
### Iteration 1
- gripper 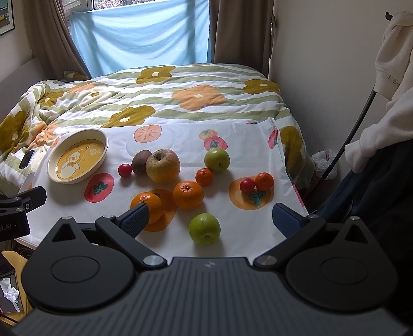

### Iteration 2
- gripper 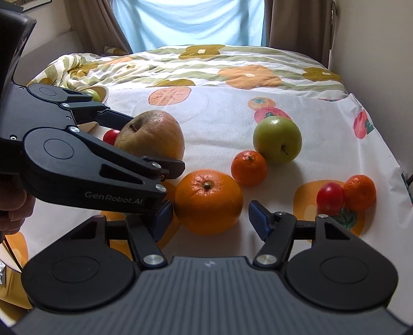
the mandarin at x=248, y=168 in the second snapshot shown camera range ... 17.9 centimeters.
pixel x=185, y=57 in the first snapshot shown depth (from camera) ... 156.6 centimeters.
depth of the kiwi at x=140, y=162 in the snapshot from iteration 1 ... 40.2 centimeters.
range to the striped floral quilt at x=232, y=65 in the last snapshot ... 89.1 centimeters.
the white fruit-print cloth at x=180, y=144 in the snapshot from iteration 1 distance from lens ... 48.9 centimeters.
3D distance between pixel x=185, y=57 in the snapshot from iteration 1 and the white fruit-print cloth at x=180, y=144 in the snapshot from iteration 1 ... 140.0 centimeters.
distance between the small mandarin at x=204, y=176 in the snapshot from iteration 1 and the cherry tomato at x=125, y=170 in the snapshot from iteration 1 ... 17.9 centimeters.
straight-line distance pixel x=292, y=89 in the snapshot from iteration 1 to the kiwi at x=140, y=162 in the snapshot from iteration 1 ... 113.7 centimeters.
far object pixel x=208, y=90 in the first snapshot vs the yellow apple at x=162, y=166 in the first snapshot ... Pixel x=208, y=90 in the first snapshot.
